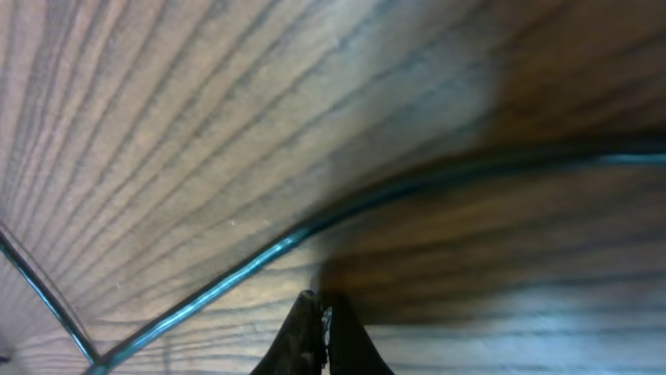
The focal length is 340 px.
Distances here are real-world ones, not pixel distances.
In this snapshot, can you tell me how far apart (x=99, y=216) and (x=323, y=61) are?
0.397 ft

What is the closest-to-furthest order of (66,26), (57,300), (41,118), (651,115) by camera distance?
1. (651,115)
2. (66,26)
3. (41,118)
4. (57,300)

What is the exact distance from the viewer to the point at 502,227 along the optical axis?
67mm

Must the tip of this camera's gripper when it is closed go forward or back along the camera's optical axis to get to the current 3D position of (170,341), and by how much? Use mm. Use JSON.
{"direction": "forward", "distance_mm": 59}

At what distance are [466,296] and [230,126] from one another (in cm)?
7.1

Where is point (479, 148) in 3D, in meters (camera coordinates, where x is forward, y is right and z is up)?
(0.064, 0.028, 0.007)

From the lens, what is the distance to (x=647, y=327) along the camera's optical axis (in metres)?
0.063

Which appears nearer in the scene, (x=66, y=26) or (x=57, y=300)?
(x=66, y=26)

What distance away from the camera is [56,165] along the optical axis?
13.7 cm

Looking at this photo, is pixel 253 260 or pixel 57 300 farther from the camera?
pixel 57 300

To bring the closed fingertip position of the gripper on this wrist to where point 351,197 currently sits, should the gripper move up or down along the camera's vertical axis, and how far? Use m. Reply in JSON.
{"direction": "up", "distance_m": 0.032}

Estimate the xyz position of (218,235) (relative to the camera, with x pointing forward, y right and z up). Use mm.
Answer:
(108, -36, -16)

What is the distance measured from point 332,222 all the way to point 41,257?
0.623 ft

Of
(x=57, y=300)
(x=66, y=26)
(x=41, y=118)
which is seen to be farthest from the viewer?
(x=57, y=300)

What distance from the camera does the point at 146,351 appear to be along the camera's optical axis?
0.561ft

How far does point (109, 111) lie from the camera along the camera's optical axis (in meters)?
0.108

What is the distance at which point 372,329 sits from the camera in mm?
95

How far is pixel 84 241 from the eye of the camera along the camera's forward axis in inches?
5.99

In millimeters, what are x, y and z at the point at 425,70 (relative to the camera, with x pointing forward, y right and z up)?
(63, 18, 22)

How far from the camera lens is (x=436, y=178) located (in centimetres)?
7.0

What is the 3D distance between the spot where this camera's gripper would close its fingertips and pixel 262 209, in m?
0.034

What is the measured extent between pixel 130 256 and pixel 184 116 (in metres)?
0.079

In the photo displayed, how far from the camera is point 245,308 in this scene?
0.117m

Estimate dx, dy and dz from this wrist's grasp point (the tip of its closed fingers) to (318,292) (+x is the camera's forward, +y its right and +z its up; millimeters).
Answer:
(3, -3, 4)

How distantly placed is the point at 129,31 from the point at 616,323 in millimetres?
133

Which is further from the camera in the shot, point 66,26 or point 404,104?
point 66,26
